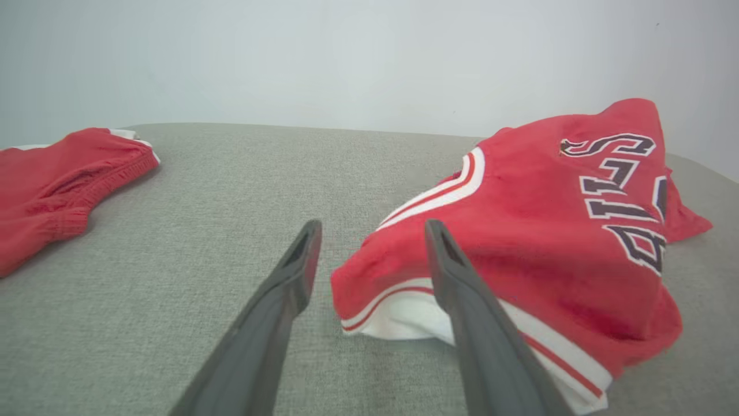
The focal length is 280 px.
Does the camera see the surface at 232,367 from a shorter distance than the surface at 558,132? Return a boolean. -> True
depth from camera for the surface at 340,216 -> 238 mm.
Figure out whether the surface at 477,74 or the surface at 170,338 is nearer the camera. -> The surface at 170,338.
distance camera the surface at 481,244 -> 138 mm.
how far away is the surface at 506,282 from the camera in this shot -> 141 mm.
